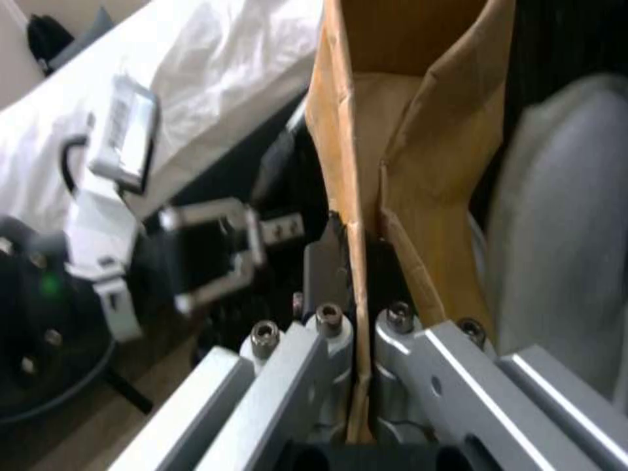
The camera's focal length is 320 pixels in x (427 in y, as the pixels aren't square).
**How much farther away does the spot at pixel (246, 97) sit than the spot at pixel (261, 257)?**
37.1 cm.

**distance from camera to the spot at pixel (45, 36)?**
229.7 cm.

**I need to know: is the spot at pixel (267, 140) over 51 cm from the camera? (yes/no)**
Yes.

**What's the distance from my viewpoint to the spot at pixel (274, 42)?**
56.4 cm.

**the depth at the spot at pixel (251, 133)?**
62.1 cm.

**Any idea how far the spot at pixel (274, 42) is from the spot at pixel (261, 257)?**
45.2 cm.

